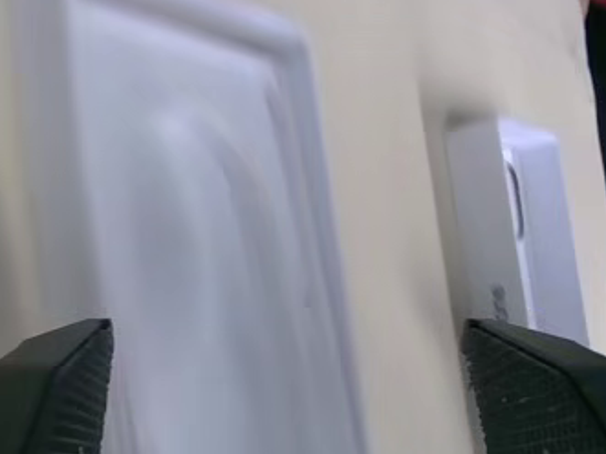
pixel (480, 110)/pixel (156, 240) farther from lens: Pixel (480, 110).
pixel (24, 183)/pixel (394, 275) farther from lens: Pixel (394, 275).
pixel (473, 83)/pixel (220, 436) farther from lens: Pixel (473, 83).
distance camera to pixel (438, 112): 12 inches.
point-to-point distance pixel (220, 436)–pixel (473, 83): 9 inches.
